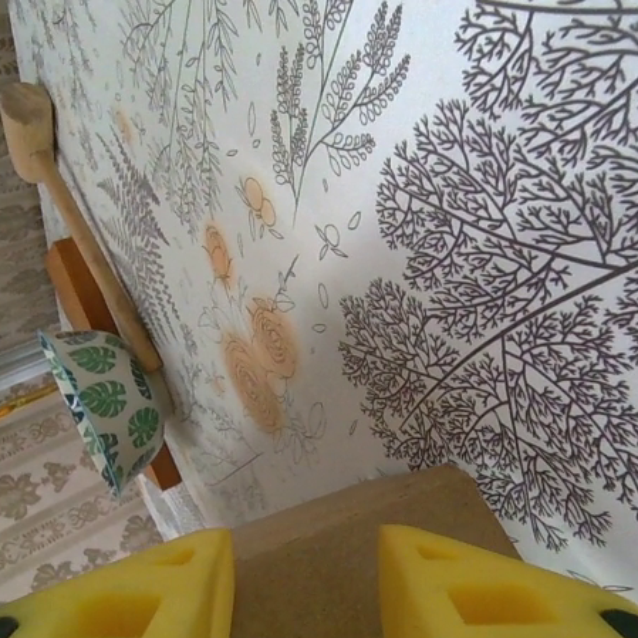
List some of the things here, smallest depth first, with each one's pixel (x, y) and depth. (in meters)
- leaf pattern bowl: [110, 399]; 0.318 m
- brown wooden block: [83, 303]; 0.416 m

